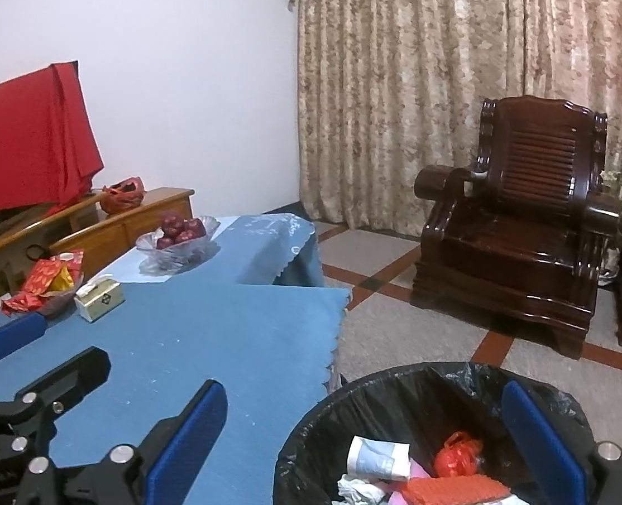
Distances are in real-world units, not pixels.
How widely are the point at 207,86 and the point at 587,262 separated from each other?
92.94 inches

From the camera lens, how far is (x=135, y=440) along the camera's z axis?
1.254ft

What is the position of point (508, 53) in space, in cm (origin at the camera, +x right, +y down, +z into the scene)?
(104.5, -116.4, 146.0)

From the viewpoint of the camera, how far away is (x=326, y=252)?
2273 mm

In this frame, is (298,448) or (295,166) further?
(295,166)

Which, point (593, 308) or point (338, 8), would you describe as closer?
point (593, 308)

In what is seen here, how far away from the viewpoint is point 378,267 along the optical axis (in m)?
1.960

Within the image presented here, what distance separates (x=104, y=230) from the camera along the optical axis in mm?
1427

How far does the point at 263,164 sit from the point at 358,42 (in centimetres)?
117.3

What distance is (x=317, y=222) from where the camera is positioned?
2.865 metres

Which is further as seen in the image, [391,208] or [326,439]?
[391,208]

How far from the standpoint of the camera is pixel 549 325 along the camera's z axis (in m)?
1.061

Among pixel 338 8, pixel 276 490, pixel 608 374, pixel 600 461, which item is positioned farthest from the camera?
pixel 338 8

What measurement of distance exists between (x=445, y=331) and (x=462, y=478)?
107.4 cm

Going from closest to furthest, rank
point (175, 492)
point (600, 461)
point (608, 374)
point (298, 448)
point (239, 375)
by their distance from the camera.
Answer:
point (600, 461) → point (175, 492) → point (298, 448) → point (239, 375) → point (608, 374)

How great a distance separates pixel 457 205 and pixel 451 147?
83.6 centimetres

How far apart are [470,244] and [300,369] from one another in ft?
3.318

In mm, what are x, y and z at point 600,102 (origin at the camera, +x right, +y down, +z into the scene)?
(1472, -864, 1204)

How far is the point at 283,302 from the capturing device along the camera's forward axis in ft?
2.214

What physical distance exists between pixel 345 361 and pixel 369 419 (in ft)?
2.848

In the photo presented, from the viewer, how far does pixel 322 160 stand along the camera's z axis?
2709mm

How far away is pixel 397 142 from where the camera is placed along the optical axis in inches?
88.06

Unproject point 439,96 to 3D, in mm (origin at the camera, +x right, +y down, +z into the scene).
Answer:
(779, -1022, 1936)
